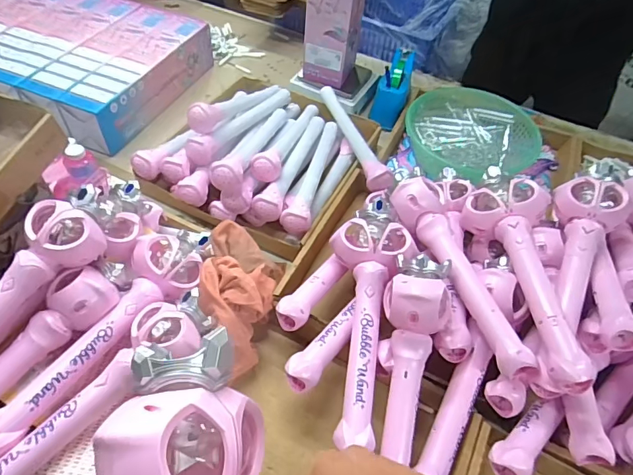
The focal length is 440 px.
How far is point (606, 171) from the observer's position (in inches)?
26.61

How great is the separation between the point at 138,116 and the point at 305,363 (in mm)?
693

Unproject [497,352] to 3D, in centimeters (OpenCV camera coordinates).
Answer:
(22.9, 14.5, 56.2)

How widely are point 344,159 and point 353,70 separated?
0.292 m

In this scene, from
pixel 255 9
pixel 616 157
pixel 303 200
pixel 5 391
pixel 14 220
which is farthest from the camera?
pixel 255 9

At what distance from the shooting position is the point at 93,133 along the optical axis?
88.4cm

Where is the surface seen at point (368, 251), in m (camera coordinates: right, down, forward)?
(0.077, 0.021, 0.658)

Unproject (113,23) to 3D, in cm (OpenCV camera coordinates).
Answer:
(-49.1, -51.8, 107.7)

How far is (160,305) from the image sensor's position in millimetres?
597

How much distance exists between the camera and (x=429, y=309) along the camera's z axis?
1.825 feet

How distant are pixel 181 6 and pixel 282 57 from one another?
0.424 m

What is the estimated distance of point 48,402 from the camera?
1.739 ft

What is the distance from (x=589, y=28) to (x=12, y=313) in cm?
128.3

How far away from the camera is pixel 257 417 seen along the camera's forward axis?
288mm

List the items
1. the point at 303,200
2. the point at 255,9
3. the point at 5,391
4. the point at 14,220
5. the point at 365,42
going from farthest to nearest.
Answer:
the point at 365,42
the point at 255,9
the point at 303,200
the point at 14,220
the point at 5,391

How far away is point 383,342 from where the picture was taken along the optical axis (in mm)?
610

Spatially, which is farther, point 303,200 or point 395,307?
point 303,200

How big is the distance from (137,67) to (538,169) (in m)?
0.907

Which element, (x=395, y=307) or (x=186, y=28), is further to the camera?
(x=186, y=28)

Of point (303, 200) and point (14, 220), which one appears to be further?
point (303, 200)

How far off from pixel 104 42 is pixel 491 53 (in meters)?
0.966

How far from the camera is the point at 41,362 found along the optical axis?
1.898 feet

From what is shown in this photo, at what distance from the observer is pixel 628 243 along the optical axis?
691 mm
